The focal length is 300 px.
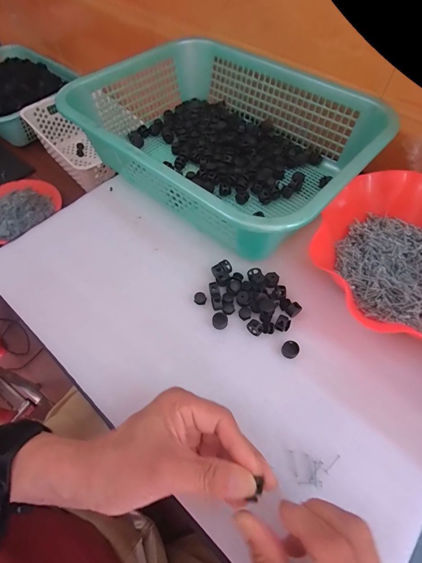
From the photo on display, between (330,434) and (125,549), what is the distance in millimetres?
257

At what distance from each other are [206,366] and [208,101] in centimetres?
48.9

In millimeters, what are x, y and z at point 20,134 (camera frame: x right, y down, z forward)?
(-522, -401, 832)

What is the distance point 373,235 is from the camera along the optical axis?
368mm

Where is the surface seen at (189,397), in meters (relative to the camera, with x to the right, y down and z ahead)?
(-0.017, 0.089, 0.234)

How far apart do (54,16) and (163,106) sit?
1.167m

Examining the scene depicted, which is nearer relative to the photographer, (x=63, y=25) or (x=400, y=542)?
(x=400, y=542)

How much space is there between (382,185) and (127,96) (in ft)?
1.333

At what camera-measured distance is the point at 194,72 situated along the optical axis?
531mm

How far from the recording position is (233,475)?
20.3cm

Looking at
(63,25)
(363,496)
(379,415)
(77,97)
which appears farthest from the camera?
(63,25)

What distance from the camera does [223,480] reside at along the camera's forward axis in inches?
7.93

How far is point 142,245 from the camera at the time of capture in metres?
0.401

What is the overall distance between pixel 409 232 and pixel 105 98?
18.44 inches

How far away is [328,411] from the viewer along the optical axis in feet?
0.947

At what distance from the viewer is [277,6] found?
411 millimetres

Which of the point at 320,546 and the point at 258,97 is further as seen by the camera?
the point at 258,97

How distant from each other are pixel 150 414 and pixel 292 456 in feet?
0.450

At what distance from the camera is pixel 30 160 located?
81.6cm

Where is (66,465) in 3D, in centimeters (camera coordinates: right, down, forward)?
(-10.0, 12.8, 21.0)

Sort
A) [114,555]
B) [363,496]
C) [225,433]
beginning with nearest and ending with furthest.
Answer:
[225,433] < [363,496] < [114,555]

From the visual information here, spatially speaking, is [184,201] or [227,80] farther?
[227,80]

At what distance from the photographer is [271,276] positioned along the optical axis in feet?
1.171
